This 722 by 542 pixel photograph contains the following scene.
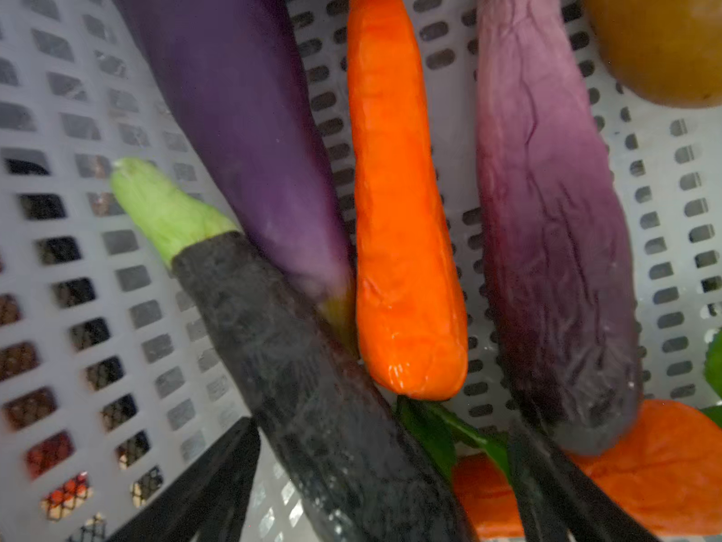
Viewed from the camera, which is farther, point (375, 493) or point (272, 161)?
point (272, 161)

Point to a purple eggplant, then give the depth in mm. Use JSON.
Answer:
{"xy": [553, 235], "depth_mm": 81}

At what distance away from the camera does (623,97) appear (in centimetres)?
10.3

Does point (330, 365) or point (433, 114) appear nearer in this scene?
point (330, 365)

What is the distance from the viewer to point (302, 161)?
0.102 meters

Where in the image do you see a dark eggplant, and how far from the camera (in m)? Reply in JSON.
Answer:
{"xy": [319, 399], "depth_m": 0.082}

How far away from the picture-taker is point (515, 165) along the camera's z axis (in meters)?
0.082

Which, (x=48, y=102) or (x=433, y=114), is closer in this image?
(x=48, y=102)

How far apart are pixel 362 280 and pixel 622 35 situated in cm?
10.0

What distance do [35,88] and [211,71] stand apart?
0.042 metres

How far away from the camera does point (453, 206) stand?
4.65 inches

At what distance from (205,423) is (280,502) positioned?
0.148 ft

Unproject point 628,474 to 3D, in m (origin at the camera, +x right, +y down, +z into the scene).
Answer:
(0.086, 0.061, 0.093)

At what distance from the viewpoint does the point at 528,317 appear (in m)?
0.087

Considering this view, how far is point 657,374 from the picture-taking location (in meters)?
0.115

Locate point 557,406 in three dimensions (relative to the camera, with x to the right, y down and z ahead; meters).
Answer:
(0.058, 0.037, 0.086)

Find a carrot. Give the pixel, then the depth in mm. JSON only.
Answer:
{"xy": [403, 235], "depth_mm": 91}

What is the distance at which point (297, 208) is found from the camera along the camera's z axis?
0.328 ft

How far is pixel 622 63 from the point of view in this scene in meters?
0.084

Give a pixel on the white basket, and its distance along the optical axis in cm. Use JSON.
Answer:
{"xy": [38, 235], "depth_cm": 7.7}

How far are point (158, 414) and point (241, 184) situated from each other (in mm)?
67

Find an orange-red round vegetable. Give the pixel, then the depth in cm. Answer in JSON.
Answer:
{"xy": [675, 464], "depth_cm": 8.9}
